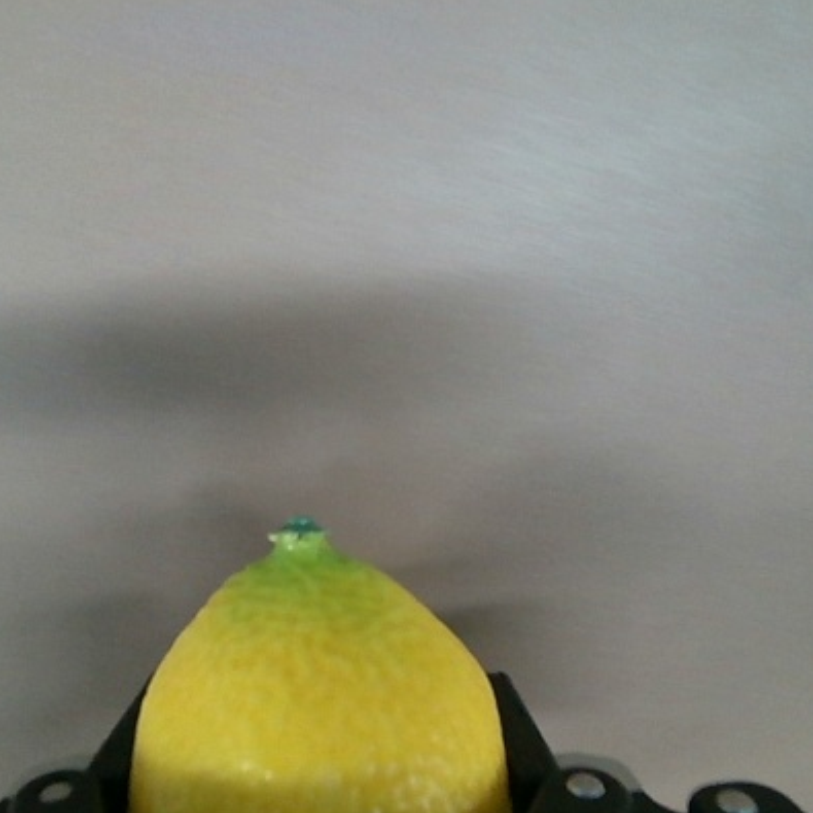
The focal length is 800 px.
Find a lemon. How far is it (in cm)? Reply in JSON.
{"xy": [320, 746], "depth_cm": 9.8}
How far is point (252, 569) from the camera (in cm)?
12.9
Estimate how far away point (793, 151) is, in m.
0.177
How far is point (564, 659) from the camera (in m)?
0.199
